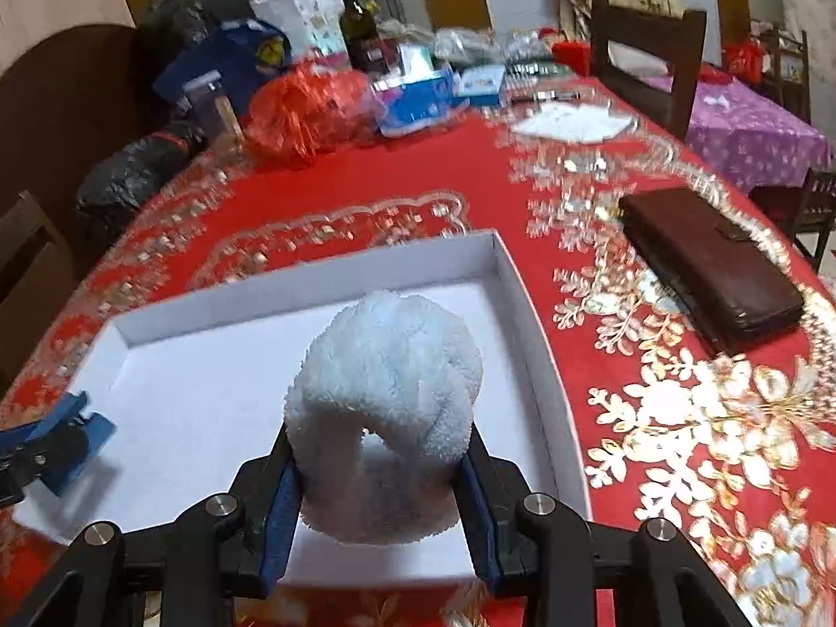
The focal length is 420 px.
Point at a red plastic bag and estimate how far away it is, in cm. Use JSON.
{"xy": [309, 112], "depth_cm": 56.7}
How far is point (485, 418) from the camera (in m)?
0.204
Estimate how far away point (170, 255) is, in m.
0.479
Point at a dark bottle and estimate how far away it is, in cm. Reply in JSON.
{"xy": [357, 19], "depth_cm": 69.8}
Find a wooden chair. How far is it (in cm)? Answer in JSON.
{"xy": [648, 53], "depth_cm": 49.5}
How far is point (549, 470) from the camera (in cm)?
17.1
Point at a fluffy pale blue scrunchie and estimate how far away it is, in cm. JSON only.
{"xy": [387, 420], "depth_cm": 8.5}
